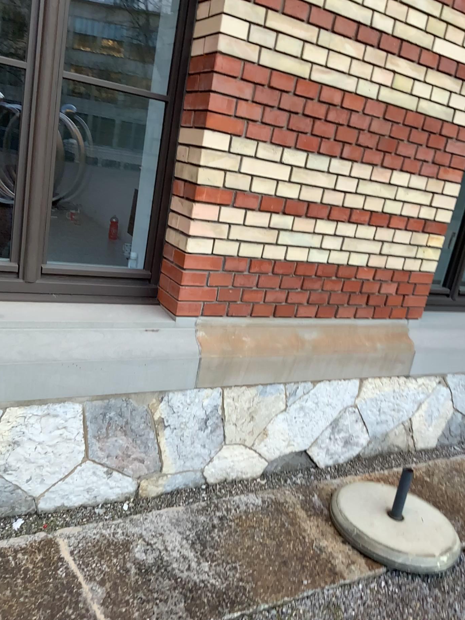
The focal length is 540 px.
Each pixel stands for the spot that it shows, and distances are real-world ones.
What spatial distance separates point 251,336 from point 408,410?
1.25m

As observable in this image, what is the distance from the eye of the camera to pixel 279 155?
90.6 inches

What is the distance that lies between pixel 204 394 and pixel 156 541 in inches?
24.6

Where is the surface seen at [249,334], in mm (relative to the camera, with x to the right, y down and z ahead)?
(79, 114, 2503)

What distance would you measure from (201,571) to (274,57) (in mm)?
2056

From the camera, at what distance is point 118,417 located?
2.25 meters

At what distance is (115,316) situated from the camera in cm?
229

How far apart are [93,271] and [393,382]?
69.5 inches

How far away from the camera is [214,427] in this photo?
8.21 feet

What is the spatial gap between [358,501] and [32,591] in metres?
1.53

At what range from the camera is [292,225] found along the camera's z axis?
8.05ft

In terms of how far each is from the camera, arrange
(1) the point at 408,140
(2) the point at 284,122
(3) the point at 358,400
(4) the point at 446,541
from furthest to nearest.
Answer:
(3) the point at 358,400, (1) the point at 408,140, (4) the point at 446,541, (2) the point at 284,122

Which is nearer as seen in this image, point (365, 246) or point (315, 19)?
point (315, 19)

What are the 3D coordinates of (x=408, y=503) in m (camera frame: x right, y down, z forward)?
(0.85, 0.93, 2.60)

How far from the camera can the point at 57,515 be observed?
7.27ft

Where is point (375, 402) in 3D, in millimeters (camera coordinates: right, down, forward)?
(806, 520, 3021)

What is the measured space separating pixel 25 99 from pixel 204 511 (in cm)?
187

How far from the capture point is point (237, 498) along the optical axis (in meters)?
2.56

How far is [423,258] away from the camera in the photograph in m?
2.98

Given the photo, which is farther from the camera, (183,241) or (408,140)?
(408,140)

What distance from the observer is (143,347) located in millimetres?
2211

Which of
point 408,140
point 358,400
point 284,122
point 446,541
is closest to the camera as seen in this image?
point 284,122

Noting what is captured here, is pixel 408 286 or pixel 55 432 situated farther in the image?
pixel 408 286
